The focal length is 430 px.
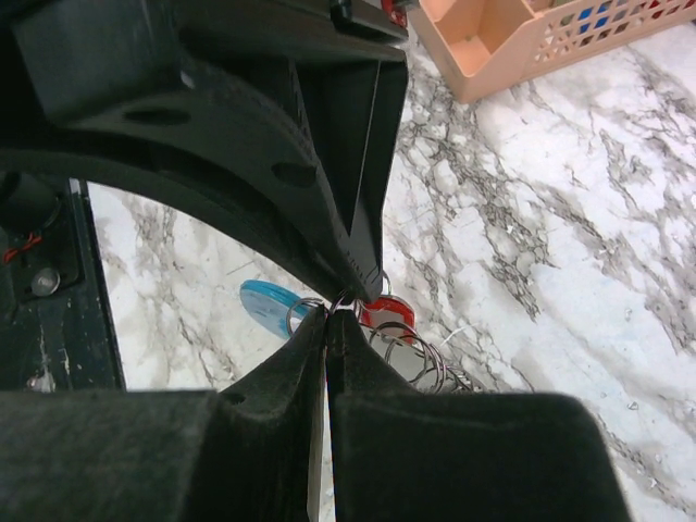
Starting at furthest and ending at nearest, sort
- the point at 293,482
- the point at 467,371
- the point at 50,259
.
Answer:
1. the point at 50,259
2. the point at 467,371
3. the point at 293,482

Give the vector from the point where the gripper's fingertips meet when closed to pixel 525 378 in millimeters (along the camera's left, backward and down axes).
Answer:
(-161, -224, 83)

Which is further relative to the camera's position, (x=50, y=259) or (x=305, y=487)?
(x=50, y=259)

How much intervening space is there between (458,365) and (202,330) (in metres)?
0.243

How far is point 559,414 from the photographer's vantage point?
0.033 metres

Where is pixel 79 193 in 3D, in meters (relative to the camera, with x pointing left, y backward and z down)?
(0.305, -0.479, -0.079)

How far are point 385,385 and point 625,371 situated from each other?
0.375 metres

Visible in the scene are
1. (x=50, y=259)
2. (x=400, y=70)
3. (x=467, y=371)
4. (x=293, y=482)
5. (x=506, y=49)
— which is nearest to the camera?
(x=293, y=482)

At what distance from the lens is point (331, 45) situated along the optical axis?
0.081m

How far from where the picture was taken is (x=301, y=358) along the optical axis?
96 millimetres

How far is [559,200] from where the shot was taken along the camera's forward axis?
42.4 cm

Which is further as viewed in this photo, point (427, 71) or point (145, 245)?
point (427, 71)

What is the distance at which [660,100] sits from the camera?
45.1 cm

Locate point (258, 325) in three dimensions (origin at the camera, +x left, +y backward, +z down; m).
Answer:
(0.088, -0.410, 0.060)

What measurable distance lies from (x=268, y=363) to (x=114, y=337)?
396mm

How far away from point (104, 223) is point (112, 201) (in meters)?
0.026

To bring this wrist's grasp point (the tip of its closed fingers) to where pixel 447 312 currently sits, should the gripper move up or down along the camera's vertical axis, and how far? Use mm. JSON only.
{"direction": "down", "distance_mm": 28}

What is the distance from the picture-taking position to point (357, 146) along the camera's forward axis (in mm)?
118

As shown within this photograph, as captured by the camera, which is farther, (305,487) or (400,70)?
(400,70)

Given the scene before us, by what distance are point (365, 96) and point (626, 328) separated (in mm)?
376

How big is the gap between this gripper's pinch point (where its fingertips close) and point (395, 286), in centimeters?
26.6

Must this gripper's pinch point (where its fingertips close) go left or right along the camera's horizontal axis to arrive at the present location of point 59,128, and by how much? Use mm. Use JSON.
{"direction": "left", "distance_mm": 40}

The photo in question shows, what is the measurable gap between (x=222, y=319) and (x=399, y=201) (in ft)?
0.695

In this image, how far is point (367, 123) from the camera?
0.114 m

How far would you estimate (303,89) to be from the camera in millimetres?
106

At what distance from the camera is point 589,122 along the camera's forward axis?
0.449 m

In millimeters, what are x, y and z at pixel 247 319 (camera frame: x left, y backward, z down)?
(99, -413, 54)
